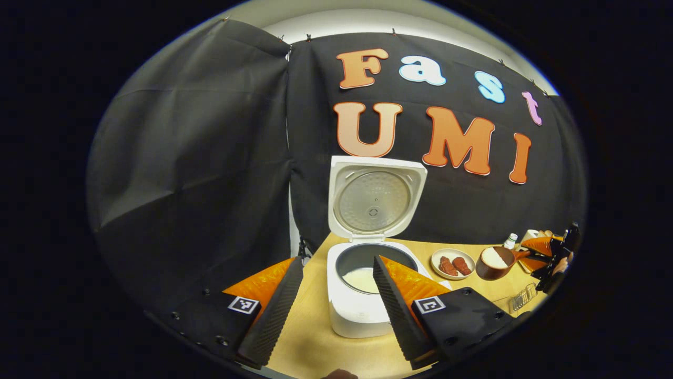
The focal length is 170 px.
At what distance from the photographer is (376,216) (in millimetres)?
440

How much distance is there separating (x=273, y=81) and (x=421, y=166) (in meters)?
0.87

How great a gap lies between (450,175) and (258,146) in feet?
2.95

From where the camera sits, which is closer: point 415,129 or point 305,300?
point 305,300

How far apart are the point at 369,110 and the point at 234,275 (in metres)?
1.10

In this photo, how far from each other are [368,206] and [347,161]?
0.477 ft

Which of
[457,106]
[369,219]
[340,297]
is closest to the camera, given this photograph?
[340,297]

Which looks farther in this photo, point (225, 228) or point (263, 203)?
point (263, 203)

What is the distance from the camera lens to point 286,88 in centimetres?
80.2

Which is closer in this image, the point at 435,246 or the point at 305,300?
the point at 305,300

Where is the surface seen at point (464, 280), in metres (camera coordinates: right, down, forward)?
(0.452, 0.354, 0.383)

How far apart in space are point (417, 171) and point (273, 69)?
3.043 feet

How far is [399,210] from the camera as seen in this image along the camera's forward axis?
1.408 feet

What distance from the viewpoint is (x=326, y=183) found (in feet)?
3.19

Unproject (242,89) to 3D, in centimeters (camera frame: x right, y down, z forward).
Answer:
(-40.1, -49.4, 50.6)

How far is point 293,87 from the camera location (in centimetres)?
79.7

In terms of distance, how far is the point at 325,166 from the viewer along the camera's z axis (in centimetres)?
93.7

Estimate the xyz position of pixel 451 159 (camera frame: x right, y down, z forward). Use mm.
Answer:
(511, -164, 607)

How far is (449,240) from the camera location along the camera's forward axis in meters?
0.69

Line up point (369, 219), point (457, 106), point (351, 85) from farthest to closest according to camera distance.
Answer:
point (351, 85) → point (457, 106) → point (369, 219)

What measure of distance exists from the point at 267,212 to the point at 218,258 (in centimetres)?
39.3

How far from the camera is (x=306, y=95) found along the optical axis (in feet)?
2.66

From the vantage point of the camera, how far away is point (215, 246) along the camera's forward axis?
512 mm
